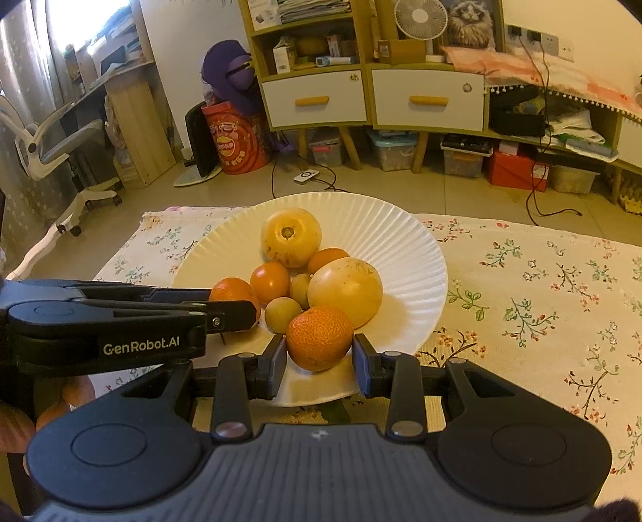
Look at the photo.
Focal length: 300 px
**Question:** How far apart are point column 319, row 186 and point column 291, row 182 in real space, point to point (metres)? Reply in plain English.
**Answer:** A straight line from point column 319, row 186 to point column 291, row 182 would be 0.124 m long.

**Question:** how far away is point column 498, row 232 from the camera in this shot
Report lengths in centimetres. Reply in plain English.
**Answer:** The camera is separated from point column 498, row 232 by 26.0 cm.

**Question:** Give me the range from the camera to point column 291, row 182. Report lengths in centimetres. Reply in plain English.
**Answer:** In this image, the depth of point column 291, row 182 is roughly 108.8 cm.

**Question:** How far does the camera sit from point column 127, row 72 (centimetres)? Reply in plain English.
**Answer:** The estimated depth of point column 127, row 72 from the camera is 108.7 cm.

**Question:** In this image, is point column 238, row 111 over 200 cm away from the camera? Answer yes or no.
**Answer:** no

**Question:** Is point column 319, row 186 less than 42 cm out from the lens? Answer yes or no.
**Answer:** no

